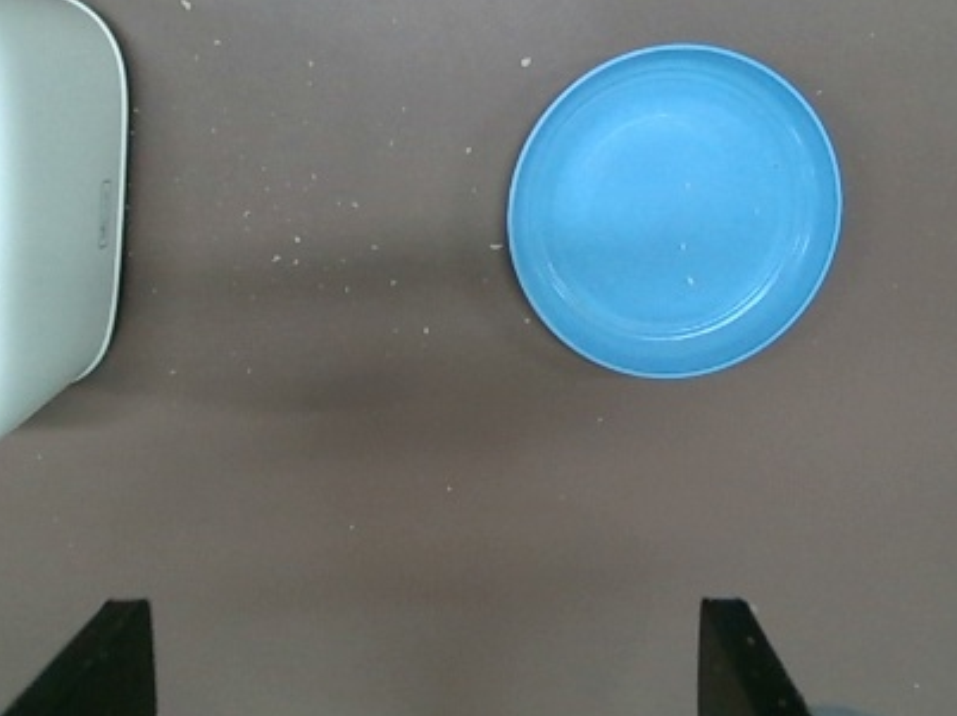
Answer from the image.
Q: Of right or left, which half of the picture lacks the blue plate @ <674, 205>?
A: left
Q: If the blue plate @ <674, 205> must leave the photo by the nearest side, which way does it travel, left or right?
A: right
